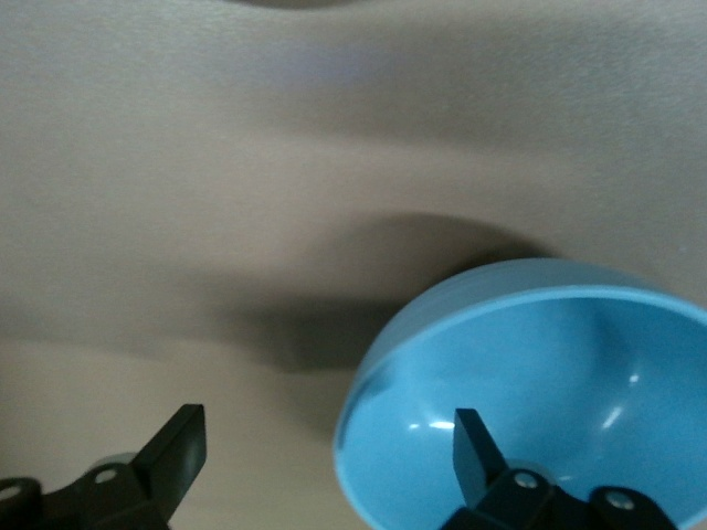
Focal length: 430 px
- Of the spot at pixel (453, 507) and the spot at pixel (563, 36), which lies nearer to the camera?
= spot at pixel (563, 36)
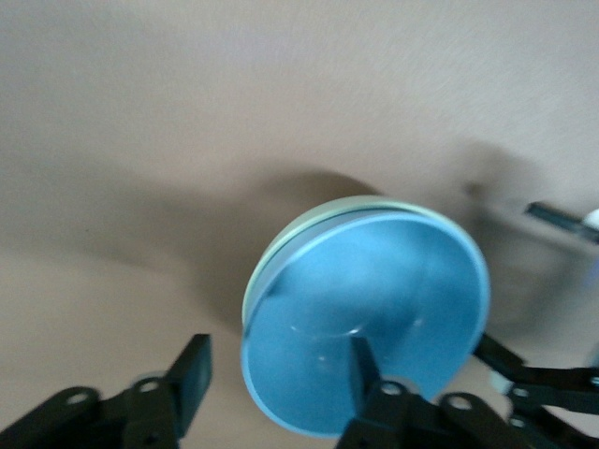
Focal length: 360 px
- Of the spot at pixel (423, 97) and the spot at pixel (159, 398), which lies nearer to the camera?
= spot at pixel (159, 398)
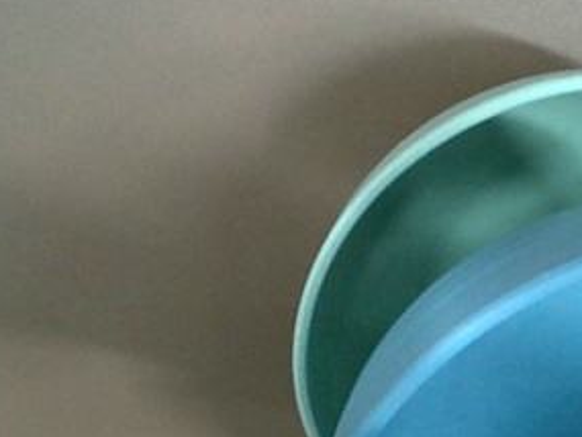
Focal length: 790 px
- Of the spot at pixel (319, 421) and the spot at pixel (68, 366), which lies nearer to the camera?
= spot at pixel (319, 421)
